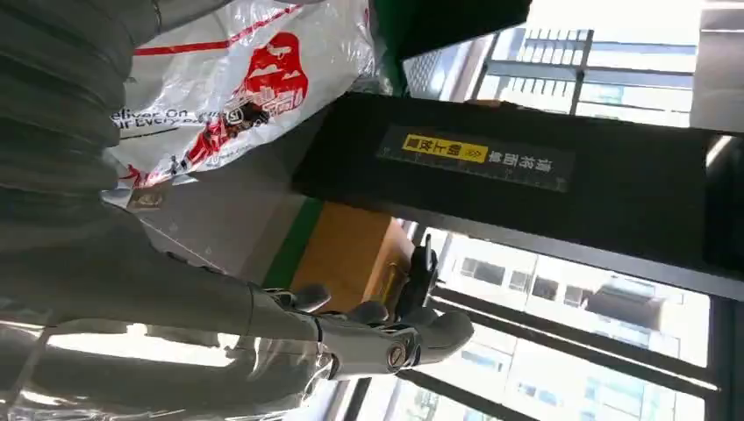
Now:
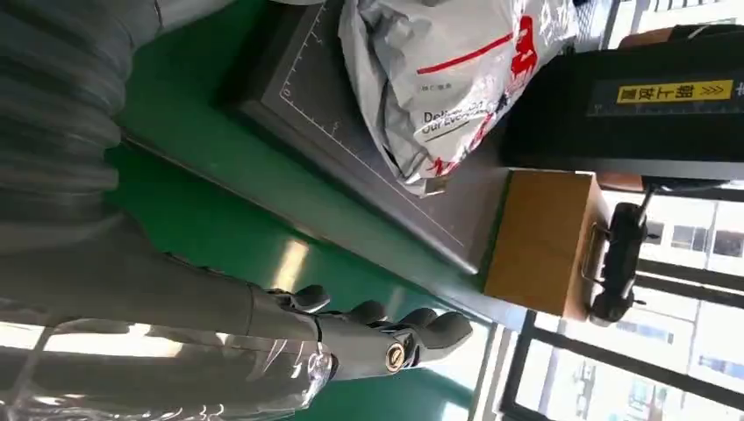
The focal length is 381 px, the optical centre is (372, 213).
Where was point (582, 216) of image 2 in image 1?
[376, 255]
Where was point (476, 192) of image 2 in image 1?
[254, 217]
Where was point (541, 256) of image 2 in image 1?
[335, 292]
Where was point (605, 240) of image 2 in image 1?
[405, 281]
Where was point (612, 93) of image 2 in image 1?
[401, 139]
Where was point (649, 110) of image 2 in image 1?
[425, 160]
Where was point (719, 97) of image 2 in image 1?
[477, 160]
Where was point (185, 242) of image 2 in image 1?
out of view
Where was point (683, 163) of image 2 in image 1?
[441, 215]
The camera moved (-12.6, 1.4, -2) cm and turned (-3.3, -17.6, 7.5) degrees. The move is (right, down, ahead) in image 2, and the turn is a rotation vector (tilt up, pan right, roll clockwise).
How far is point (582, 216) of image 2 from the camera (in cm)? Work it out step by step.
In image 1: (376, 255)
Lens distortion: small
Corrected for the turn = (376, 255) rotated by (3.3, 17.6, -7.5) degrees = (501, 226)
Parallax in x = 501 - 582 = -81 px
Pixels from centre = 501 - 372 = 129 px
Depth = (focal length × move right - pixels from centre × move ahead) / parallax = (381 × (-12.6) - 129 × (-2)) / (-81) = (-4800.6 - (-258)) / (-81) = -4542.6 / (-81) = 56.1 cm
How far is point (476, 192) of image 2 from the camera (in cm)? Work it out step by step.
In image 1: (254, 217)
Lens distortion: small
Corrected for the turn = (254, 217) rotated by (3.3, 17.6, -7.5) degrees = (374, 202)
Parallax in x = 374 - 476 = -102 px
Pixels from centre = 374 - 372 = 2 px
Depth = (focal length × move right - pixels from centre × move ahead) / parallax = (381 × (-12.6) - 2 × (-2)) / (-102) = (-4800.6 - (-4)) / (-102) = -4796.6 / (-102) = 47.0 cm
